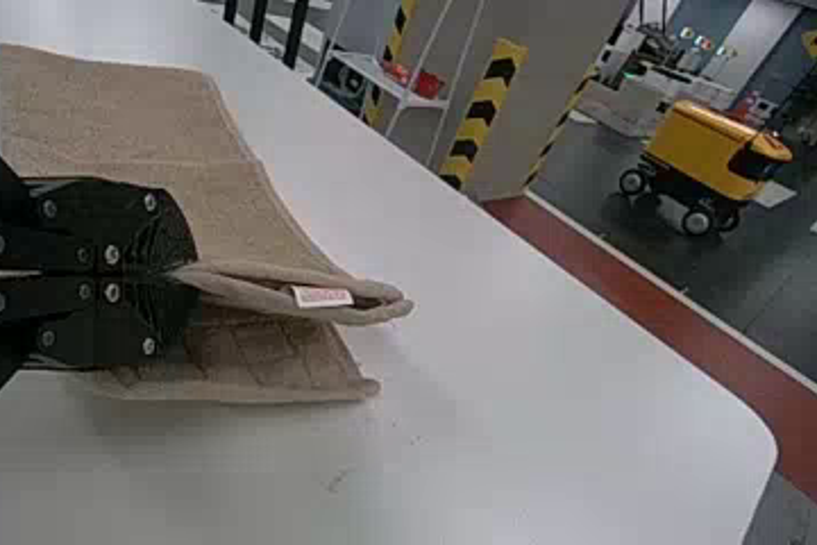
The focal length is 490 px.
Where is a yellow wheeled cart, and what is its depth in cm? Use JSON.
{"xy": [709, 155], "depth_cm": 327.6}
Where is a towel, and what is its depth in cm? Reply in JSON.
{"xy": [148, 107], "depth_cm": 44.0}
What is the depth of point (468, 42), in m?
2.105
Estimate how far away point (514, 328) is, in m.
0.359
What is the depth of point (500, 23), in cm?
209.0
